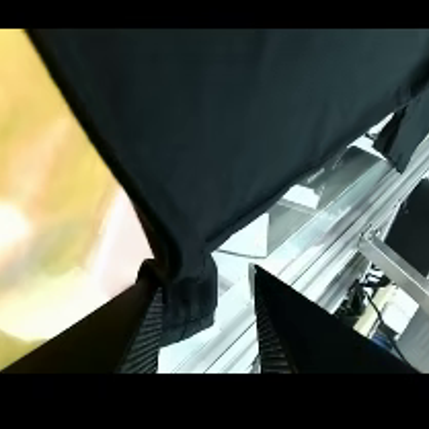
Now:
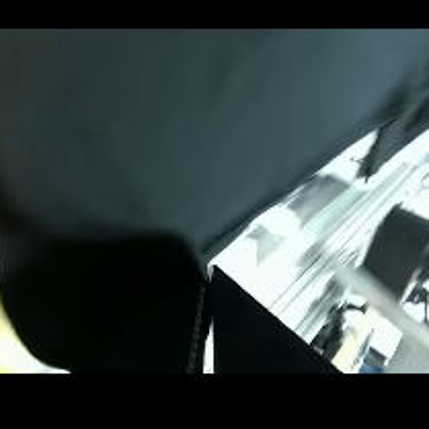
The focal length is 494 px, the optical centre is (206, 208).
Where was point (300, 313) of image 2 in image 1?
[320, 290]
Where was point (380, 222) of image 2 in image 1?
[406, 197]
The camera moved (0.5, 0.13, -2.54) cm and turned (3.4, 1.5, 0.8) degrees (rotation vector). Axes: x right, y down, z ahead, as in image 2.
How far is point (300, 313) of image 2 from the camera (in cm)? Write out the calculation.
In image 1: (320, 290)
Lens distortion: small
Corrected for the turn = (320, 290) rotated by (-3.4, -1.5, -0.8) degrees = (309, 318)
Parallax in x = 309 − 300 = 9 px, too small to triangulate
Depth by eye ≈ 59.1 cm
